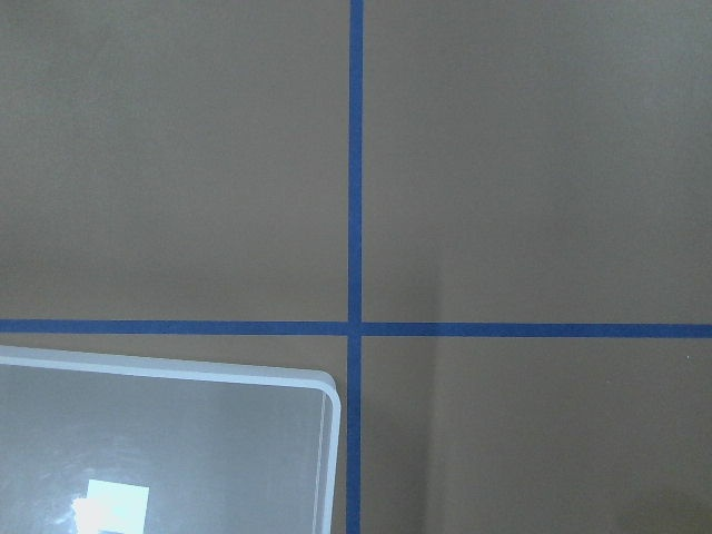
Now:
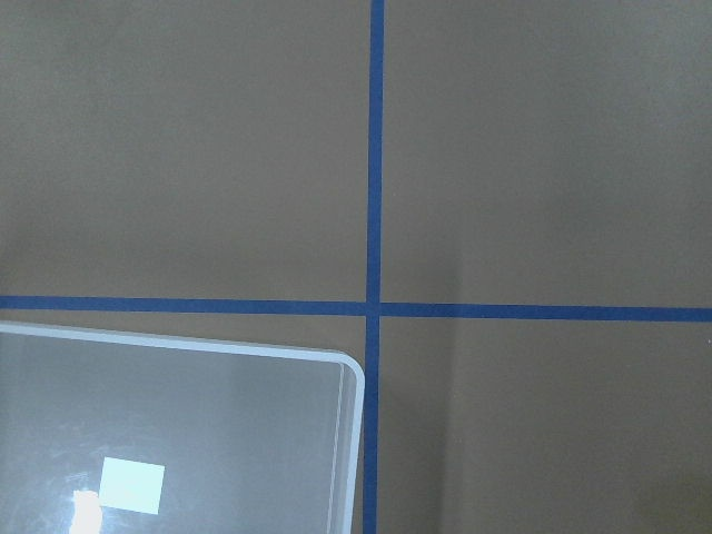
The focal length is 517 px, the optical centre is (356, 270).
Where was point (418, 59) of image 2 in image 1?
[397, 79]
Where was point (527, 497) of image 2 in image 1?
[511, 515]
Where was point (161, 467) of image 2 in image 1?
[146, 489]
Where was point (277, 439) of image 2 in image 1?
[260, 460]
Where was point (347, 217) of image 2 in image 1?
[328, 237]
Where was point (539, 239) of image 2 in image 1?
[519, 257]
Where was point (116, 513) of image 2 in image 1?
out of view
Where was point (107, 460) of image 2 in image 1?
[91, 482]
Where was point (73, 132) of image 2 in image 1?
[56, 156]
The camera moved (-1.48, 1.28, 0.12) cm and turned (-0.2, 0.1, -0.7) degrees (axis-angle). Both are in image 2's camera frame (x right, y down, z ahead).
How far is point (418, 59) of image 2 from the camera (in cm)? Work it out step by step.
Same point in image 1: (397, 79)
Lens distortion: small
Corrected for the turn = (397, 79) rotated by (0.2, -0.1, 0.7) degrees = (398, 77)
Parallax in x = 398 - 418 = -20 px
Pixels from centre = 398 - 356 = 42 px
Depth = (focal length * move right - pixels from centre * move ahead) / parallax = (517 * (-1.48) - 42 * 0.12) / (-20) = (-765.16 - 5.04) / (-20) = -770.2 / (-20) = 38.5 cm
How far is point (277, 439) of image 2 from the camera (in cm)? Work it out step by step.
Same point in image 1: (260, 460)
Lens distortion: small
Corrected for the turn = (260, 460) rotated by (0.2, -0.1, 0.7) degrees = (257, 457)
Parallax in x = 257 - 277 = -20 px
Pixels from centre = 257 - 356 = -99 px
Depth = (focal length * move right - pixels from centre * move ahead) / parallax = (517 * (-1.48) - (-99) * 0.12) / (-20) = (-765.16 - (-11.88)) / (-20) = -753.28 / (-20) = 37.7 cm
